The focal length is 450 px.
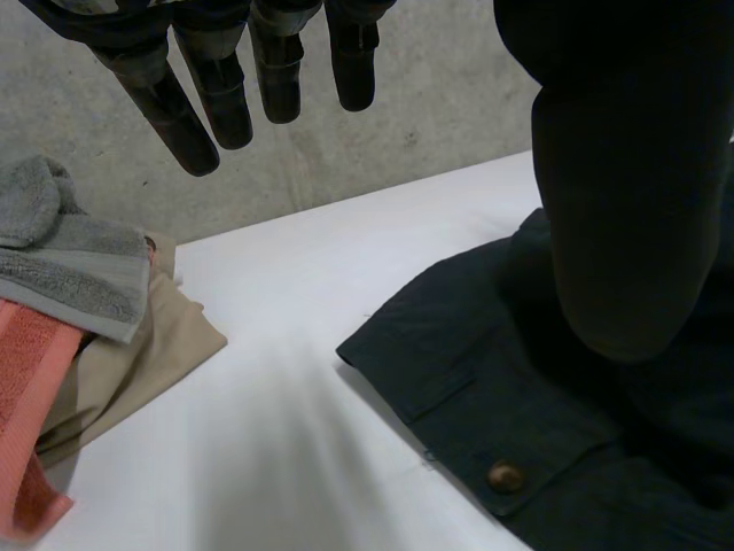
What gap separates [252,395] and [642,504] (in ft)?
0.795

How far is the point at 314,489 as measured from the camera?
24.4 cm

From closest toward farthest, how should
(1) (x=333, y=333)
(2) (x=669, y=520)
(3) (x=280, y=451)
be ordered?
(2) (x=669, y=520)
(3) (x=280, y=451)
(1) (x=333, y=333)

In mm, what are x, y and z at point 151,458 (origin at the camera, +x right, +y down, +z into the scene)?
(-137, 114, 284)

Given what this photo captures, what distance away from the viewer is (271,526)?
22.9 cm

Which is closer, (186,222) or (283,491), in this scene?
(283,491)

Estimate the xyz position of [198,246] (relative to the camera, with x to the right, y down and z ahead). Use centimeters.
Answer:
(-25.1, -4.9, 66.7)

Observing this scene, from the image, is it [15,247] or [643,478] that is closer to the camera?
[643,478]

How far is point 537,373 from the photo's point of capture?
26.2cm

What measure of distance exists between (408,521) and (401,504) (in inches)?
0.42

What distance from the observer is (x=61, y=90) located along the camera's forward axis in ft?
1.856

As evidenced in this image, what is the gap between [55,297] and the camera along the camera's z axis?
312 millimetres

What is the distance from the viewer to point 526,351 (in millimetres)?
275

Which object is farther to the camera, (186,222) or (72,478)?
(186,222)

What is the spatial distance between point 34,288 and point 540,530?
34.1cm

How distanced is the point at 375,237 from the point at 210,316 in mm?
224

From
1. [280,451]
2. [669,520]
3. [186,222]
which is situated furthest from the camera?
[186,222]

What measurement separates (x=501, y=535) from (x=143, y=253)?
356mm

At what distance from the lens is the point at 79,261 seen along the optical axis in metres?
0.364

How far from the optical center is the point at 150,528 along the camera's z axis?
0.778 ft

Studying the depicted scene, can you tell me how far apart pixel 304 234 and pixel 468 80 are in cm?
40.0

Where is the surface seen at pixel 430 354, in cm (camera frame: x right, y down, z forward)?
(4.0, 4.8, 28.9)

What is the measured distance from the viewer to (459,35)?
723 millimetres
